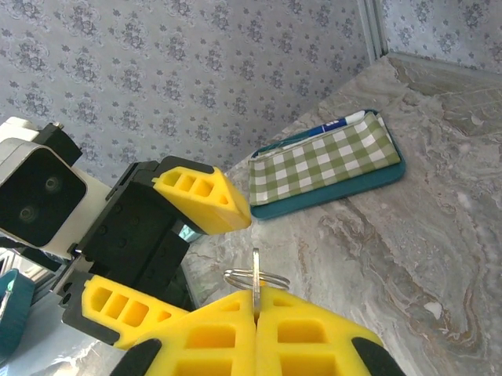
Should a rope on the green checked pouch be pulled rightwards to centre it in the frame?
No.

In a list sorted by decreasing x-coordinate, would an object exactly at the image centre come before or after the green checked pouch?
After.

